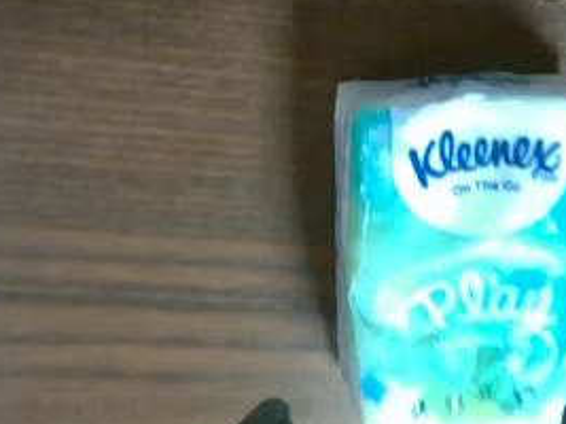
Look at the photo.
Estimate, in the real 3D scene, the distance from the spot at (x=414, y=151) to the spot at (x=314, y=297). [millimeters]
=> 57mm
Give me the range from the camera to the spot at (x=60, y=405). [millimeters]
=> 174mm
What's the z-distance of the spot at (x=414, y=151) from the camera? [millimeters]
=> 122mm
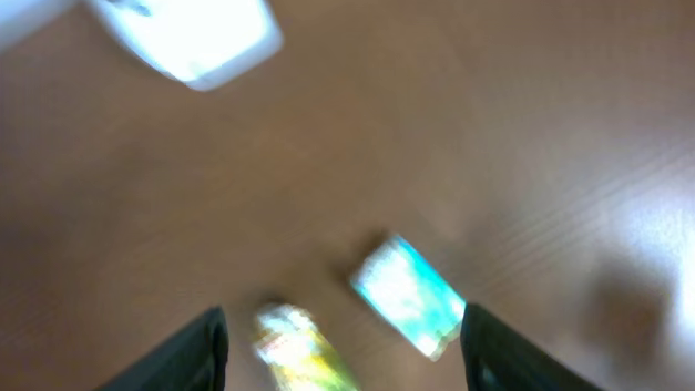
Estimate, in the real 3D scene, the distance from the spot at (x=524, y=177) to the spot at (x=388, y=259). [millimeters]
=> 130mm
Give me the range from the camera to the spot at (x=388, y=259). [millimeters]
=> 264mm
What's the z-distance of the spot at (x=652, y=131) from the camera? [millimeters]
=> 283mm
